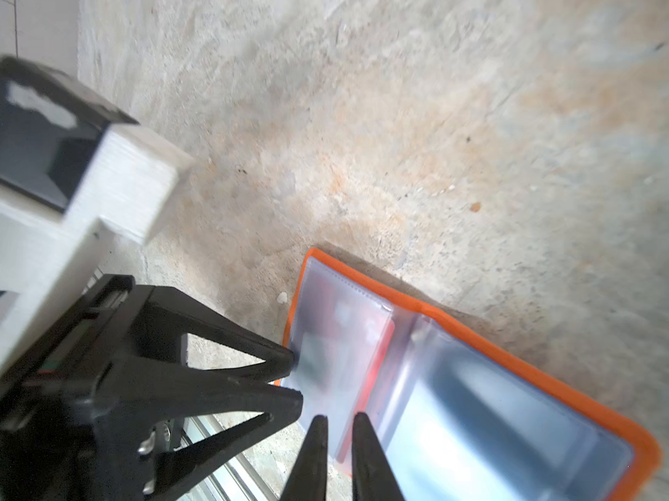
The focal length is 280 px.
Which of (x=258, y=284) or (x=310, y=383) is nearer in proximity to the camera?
(x=310, y=383)

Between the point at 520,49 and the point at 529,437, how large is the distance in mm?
126

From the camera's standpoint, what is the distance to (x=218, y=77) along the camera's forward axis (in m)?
0.205

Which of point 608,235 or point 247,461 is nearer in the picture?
point 608,235

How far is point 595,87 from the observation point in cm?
9.2

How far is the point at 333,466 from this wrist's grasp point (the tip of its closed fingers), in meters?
0.086

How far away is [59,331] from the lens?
0.103 metres

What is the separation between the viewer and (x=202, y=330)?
13.9cm

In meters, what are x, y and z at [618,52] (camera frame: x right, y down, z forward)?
(0.086, -0.056, 0.089)

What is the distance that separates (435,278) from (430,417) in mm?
55

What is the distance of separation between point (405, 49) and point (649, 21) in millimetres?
76

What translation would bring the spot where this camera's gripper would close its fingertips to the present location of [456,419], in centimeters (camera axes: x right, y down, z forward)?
(4.9, 0.6, 1.6)

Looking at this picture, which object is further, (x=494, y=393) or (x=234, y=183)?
(x=234, y=183)

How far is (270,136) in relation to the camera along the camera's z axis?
178mm

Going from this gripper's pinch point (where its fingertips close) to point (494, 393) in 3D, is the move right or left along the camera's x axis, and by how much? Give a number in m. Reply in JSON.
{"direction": "right", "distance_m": 0.059}

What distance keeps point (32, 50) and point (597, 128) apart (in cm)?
59.8

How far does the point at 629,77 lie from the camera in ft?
0.289

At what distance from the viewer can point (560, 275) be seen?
98 mm

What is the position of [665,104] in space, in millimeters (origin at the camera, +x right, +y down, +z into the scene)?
(95, -39, 84)

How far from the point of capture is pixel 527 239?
0.337 ft

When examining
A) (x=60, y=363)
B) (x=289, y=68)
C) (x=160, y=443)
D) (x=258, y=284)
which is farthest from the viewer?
(x=258, y=284)

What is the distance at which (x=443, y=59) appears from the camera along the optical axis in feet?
0.388

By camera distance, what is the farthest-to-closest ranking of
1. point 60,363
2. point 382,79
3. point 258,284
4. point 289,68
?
1. point 258,284
2. point 289,68
3. point 382,79
4. point 60,363

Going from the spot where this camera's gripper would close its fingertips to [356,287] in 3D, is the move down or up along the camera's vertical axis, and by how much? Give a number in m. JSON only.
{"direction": "up", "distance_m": 0.040}

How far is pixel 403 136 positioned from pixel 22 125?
12.5cm

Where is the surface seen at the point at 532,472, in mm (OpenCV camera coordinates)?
(67, 70, 90)

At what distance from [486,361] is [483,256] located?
3.7cm
